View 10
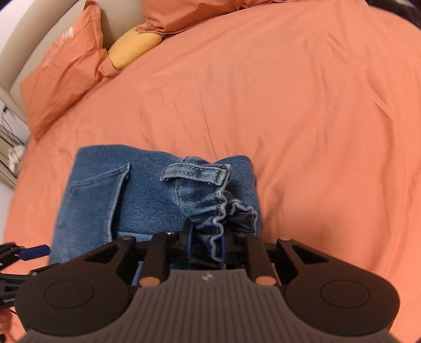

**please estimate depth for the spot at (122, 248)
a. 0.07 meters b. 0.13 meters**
a

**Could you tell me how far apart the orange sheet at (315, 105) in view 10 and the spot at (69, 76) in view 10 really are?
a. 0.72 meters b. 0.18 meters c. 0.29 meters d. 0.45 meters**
a

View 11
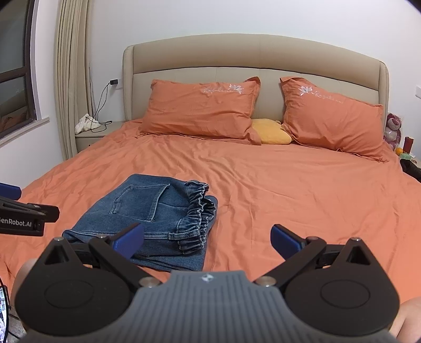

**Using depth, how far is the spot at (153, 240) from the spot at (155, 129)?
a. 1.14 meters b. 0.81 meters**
b

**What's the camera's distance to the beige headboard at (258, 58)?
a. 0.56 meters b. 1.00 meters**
b

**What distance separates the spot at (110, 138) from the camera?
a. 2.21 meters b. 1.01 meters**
b

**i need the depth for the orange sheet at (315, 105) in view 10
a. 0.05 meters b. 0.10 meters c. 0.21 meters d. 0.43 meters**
c

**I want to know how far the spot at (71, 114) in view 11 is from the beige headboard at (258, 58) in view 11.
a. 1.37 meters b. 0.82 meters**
a

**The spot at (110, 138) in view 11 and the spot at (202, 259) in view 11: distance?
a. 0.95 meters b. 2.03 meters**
a

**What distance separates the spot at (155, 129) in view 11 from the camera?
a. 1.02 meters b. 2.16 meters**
a

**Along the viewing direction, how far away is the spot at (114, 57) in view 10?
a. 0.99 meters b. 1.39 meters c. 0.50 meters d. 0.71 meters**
c

